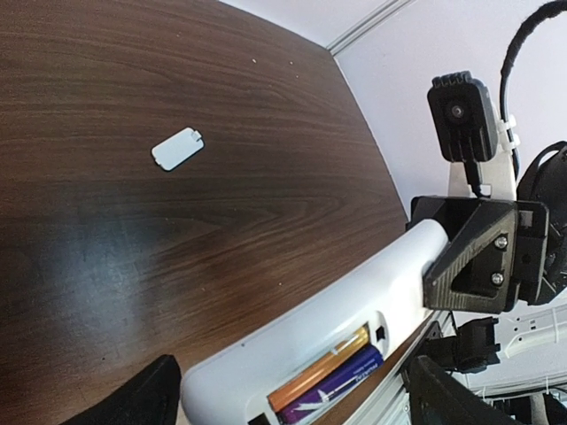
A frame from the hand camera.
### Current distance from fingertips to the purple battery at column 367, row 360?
about 1.1 inches

